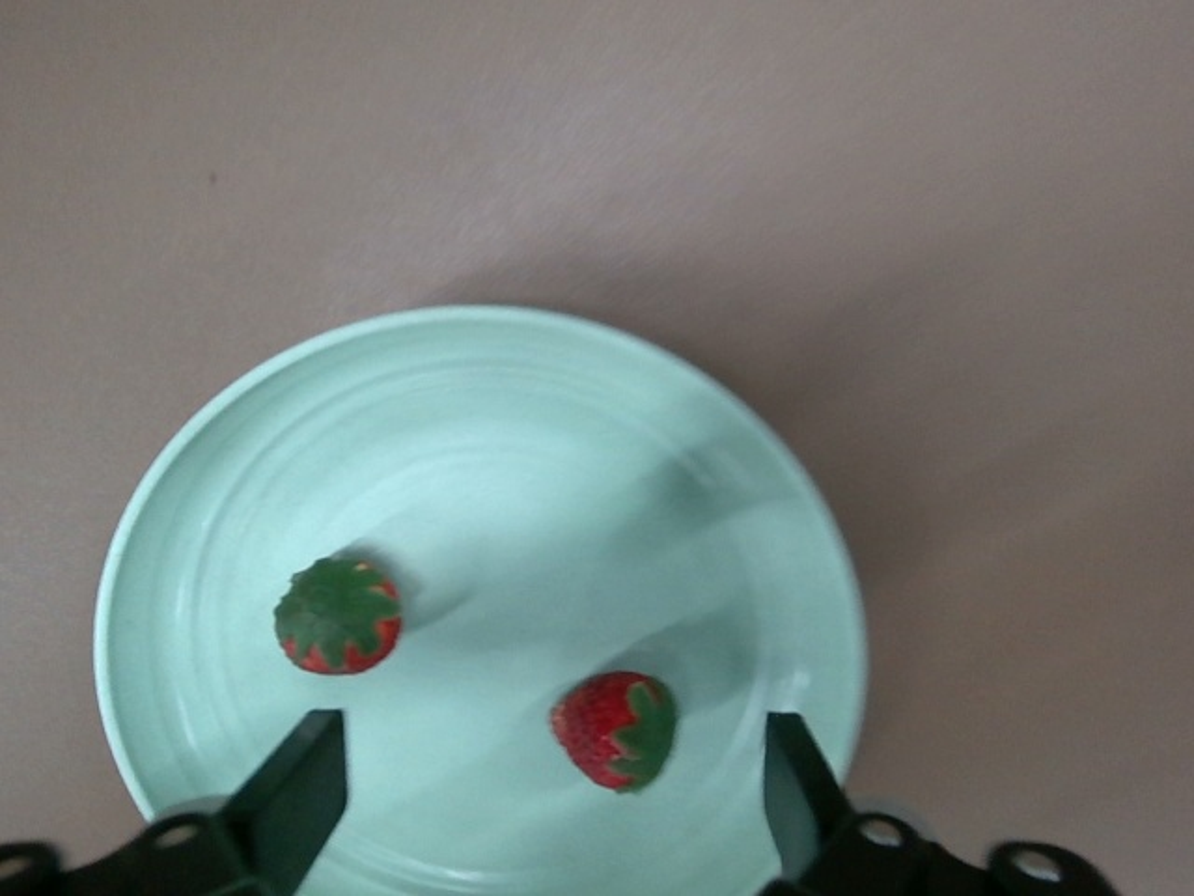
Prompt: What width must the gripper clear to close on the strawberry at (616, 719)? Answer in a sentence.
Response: The width across the strawberry at (616, 719) works out to 3.1 cm.

